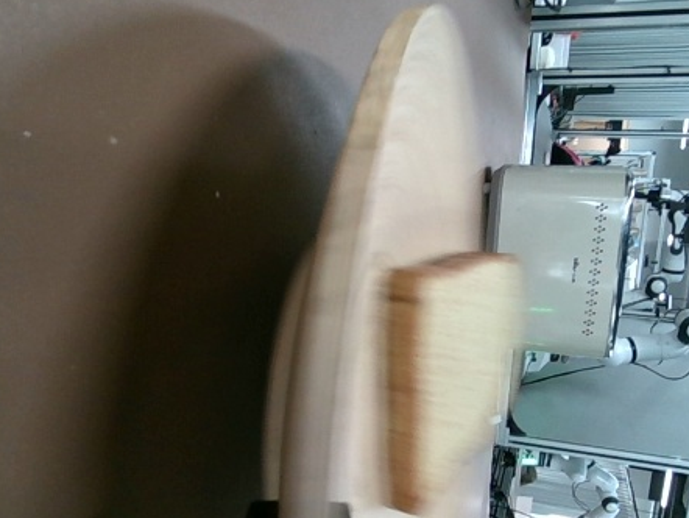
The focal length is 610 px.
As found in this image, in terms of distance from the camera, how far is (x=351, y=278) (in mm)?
108

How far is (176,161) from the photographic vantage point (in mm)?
163

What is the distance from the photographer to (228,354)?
193 millimetres

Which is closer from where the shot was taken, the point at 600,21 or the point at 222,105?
the point at 222,105

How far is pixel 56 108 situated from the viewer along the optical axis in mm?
125

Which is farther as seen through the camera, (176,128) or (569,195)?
(569,195)

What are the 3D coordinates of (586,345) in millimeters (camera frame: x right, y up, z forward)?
(303, -109, 748)

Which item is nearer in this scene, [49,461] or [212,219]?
[49,461]

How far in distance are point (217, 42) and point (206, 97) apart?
0.057ft

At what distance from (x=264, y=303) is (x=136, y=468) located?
0.080m

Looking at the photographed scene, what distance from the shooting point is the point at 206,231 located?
17.8 centimetres

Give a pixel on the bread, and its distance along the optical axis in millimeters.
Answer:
[452,373], 201 millimeters

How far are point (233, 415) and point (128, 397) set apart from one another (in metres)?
0.056

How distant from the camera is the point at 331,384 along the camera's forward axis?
0.338 feet

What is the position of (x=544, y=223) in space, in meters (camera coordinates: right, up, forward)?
(0.250, 0.043, 0.761)

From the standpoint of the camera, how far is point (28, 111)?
0.387 ft

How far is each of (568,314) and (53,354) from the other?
28.16 inches

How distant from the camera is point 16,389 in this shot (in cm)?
11.7

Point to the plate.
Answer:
(376, 287)
